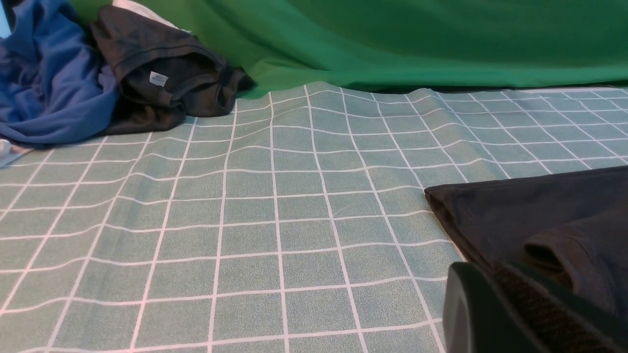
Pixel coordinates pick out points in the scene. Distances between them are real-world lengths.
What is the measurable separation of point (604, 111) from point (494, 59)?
0.157 metres

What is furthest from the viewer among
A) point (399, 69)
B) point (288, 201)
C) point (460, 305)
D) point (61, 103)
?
point (399, 69)

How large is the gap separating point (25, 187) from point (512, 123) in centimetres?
53.3

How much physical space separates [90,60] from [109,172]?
0.507 feet

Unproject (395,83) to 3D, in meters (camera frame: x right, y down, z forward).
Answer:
(0.108, -0.134, 0.599)

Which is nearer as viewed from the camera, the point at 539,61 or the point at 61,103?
the point at 61,103

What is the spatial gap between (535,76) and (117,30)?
55.5cm

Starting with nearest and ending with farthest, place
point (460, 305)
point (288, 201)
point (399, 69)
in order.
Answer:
point (460, 305), point (288, 201), point (399, 69)

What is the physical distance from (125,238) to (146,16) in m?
0.331

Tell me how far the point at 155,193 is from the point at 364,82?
1.032 ft

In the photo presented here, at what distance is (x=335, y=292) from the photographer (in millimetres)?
315

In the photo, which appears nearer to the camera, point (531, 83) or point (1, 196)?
point (1, 196)

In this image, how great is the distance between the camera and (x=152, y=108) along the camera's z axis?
1.730 feet

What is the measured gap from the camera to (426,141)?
0.493 metres

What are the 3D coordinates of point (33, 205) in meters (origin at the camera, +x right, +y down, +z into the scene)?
(-0.252, 0.021, 0.397)

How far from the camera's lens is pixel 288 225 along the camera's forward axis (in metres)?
0.377

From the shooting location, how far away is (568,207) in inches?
15.27

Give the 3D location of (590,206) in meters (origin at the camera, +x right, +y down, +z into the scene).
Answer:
(0.241, 0.022, 0.390)

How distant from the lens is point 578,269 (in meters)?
0.282

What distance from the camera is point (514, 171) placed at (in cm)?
44.8

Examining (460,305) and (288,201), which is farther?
(288,201)

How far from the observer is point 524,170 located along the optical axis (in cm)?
45.1

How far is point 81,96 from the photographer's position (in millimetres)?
484
